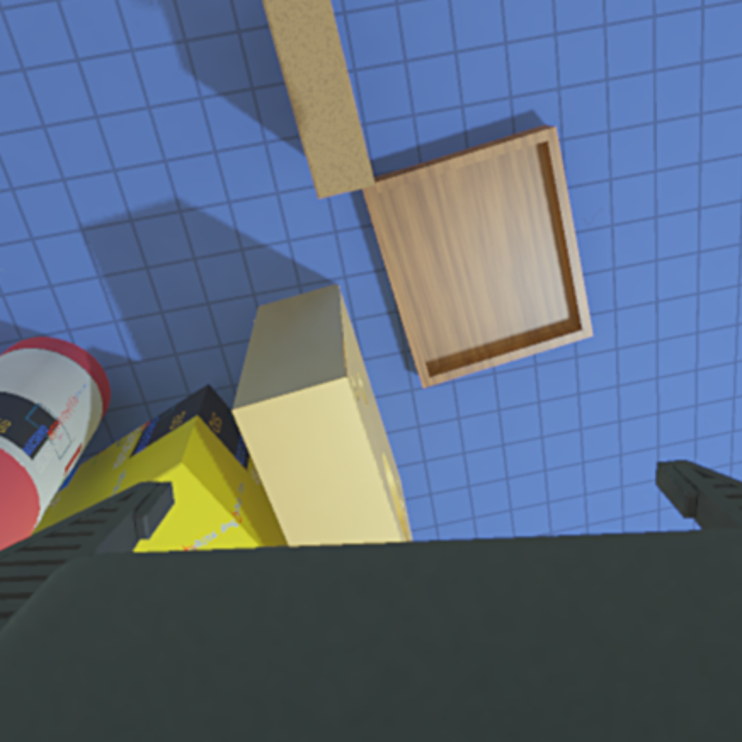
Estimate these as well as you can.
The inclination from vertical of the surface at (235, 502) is 0°.
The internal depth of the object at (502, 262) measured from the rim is 1.1 centimeters.
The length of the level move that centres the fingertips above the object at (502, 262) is 5.9 centimeters.
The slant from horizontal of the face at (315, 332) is 90°.
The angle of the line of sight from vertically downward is 24°.
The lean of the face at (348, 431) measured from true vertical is 90°.
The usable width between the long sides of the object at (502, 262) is 8.0 centimeters.
